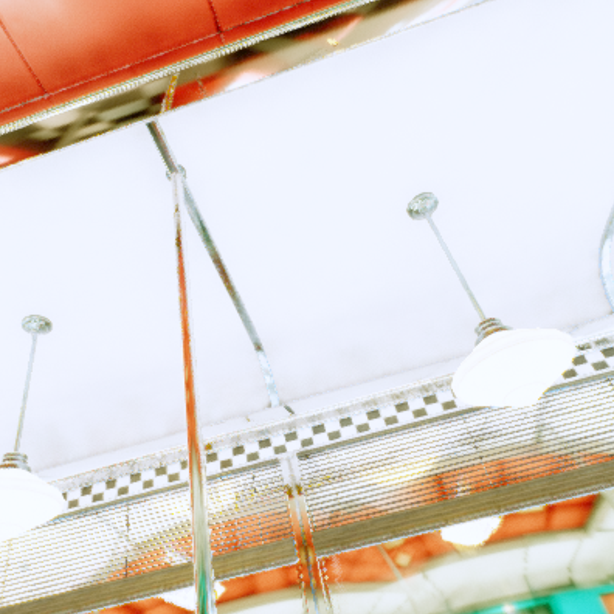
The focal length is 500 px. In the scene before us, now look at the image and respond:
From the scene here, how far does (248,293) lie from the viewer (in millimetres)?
2627

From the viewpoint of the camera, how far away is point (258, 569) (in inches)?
94.8

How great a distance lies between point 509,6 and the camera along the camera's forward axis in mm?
1881

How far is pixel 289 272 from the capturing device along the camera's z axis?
2.57 meters

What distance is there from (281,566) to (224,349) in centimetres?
124

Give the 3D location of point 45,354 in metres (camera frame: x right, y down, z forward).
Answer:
(-1.45, 0.27, 2.64)

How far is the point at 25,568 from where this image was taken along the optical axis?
269 cm

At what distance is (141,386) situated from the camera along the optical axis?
9.75ft

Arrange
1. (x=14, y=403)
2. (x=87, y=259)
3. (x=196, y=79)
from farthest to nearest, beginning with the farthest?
(x=14, y=403) > (x=87, y=259) > (x=196, y=79)

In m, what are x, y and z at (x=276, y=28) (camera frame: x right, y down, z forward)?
(-0.11, -0.87, 1.67)

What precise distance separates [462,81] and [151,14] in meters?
1.16

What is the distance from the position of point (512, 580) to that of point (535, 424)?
0.83 m

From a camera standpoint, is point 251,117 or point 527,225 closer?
point 251,117

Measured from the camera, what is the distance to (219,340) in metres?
2.85

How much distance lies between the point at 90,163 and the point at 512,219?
1993mm

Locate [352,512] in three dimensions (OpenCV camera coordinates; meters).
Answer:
(0.23, 1.08, 2.51)

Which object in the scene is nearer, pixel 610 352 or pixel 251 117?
pixel 251 117

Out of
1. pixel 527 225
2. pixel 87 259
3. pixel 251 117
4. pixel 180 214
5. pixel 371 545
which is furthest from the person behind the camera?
pixel 527 225

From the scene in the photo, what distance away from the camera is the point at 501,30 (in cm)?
193

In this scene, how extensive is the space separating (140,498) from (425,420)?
1.73m

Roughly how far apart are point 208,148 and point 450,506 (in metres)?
2.01

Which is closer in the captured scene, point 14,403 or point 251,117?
point 251,117

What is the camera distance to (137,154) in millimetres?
1950
